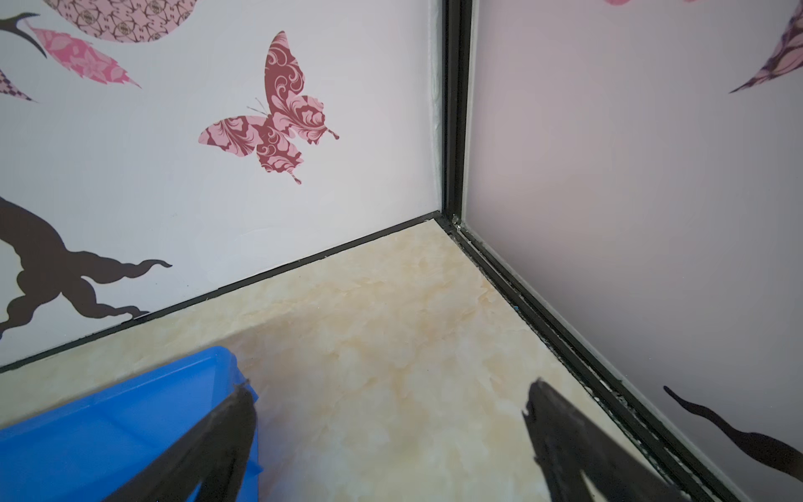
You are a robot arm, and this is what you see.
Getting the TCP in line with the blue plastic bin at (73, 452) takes 27.1 cm left and 17.8 cm down.
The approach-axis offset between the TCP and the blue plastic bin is 8.0 cm.
